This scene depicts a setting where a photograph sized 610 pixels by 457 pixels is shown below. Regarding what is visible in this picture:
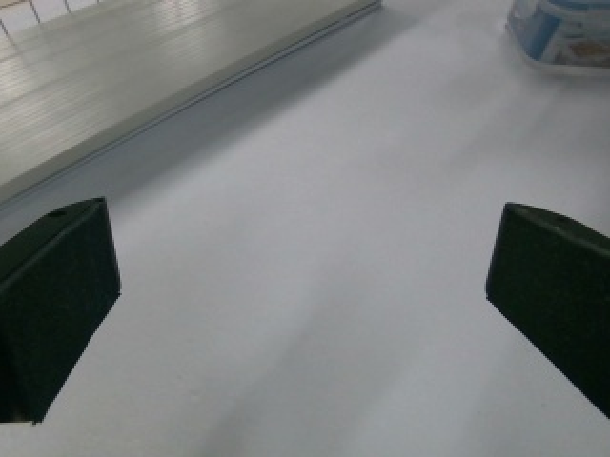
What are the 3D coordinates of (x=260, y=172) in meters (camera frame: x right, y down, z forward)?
(-0.026, -0.032, 0.234)

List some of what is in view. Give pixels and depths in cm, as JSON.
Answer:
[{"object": "container", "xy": [595, 33], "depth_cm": 29.9}]

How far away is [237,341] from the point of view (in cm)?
17.0

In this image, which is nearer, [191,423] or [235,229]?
[191,423]

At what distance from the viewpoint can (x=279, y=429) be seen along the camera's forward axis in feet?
0.493

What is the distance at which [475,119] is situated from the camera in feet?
0.911

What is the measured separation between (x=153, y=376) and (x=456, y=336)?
0.412 feet

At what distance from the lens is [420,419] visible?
156 mm

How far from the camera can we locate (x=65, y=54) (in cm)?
27.6

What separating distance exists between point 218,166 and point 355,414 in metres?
0.148

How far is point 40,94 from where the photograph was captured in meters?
0.246

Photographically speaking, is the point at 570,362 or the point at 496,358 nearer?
the point at 570,362

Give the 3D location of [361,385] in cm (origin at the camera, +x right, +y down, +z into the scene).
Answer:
(2.2, 6.1, 16.3)

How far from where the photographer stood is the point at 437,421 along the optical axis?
0.513 ft

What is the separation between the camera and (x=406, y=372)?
0.549 feet

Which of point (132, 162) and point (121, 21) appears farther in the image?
point (121, 21)

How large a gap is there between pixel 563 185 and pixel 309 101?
0.521 ft

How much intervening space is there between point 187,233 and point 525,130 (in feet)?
0.722
